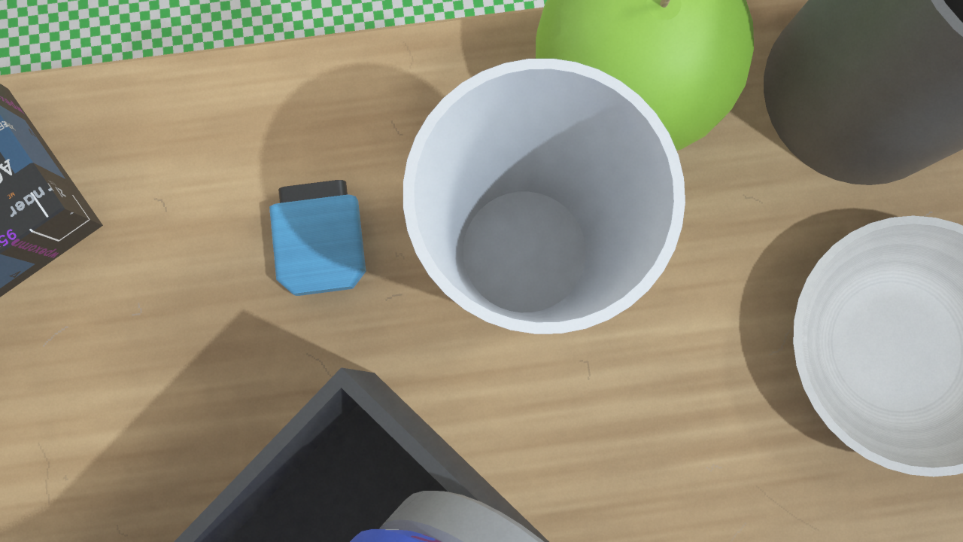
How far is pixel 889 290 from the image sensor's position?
1.007 feet

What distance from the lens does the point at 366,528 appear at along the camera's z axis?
29.5cm

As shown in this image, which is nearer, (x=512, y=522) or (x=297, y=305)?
(x=512, y=522)

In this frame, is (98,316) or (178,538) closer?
(178,538)

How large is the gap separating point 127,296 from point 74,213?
38 mm

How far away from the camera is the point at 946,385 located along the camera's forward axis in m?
0.302

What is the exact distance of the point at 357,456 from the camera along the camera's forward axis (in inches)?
11.75

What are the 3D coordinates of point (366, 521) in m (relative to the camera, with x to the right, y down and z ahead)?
(-0.042, 0.091, 0.295)

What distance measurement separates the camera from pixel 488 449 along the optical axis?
30.2 cm

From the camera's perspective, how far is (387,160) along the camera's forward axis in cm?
31.8

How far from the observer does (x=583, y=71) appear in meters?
0.221

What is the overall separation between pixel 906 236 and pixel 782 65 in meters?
0.078

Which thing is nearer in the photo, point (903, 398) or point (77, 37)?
point (903, 398)

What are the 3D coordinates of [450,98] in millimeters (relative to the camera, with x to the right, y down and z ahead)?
(-8, -47, 220)

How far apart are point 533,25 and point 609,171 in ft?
0.316

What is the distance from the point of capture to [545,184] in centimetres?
30.2

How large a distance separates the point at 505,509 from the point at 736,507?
0.093 metres
